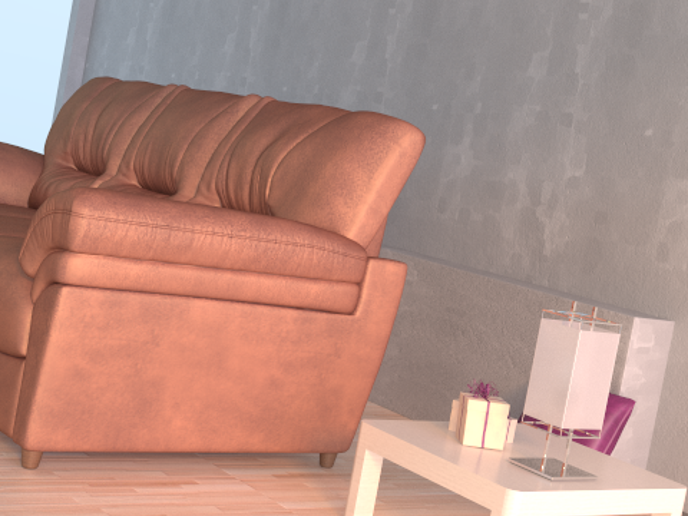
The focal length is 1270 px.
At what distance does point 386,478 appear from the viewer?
11.2ft

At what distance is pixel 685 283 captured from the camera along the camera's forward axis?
142 inches

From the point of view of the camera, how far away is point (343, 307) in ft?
10.7

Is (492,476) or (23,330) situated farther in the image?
(23,330)

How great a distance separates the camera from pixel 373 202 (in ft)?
10.8

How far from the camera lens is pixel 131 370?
2.98 m

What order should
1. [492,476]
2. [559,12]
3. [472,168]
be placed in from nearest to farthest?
[492,476] → [559,12] → [472,168]

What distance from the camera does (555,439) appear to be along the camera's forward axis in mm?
3103

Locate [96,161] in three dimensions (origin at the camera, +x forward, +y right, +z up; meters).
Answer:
(4.46, -0.85, 0.33)

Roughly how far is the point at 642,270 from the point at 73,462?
173cm

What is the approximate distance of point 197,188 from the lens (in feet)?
12.7

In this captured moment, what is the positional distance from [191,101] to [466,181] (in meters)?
1.00

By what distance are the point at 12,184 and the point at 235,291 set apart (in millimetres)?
1882

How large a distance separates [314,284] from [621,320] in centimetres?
95

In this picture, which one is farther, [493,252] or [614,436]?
[493,252]

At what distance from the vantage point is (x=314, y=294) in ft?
10.5

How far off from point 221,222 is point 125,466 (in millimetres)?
639

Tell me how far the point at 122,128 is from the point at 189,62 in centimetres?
194

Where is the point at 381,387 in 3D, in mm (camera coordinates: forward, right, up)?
(4432, 133, -451)

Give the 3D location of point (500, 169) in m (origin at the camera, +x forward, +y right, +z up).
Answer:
(4.30, 0.54, 0.30)

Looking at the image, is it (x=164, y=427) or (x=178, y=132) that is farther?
(x=178, y=132)

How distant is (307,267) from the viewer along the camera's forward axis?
3144 millimetres

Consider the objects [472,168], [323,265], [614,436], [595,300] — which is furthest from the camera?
[472,168]
